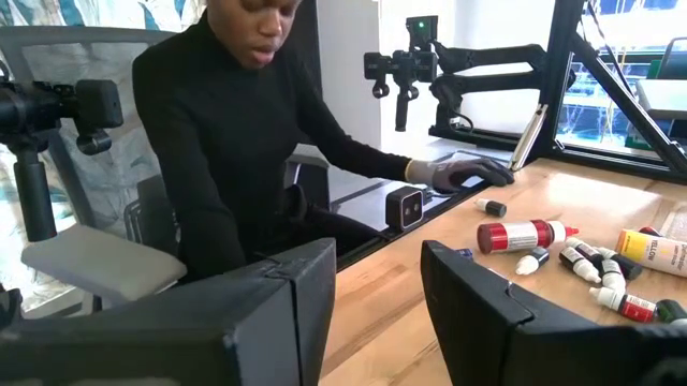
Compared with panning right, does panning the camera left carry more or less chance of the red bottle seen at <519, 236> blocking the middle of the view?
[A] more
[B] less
[B] less

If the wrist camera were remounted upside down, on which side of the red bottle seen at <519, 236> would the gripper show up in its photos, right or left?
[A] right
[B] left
[A] right

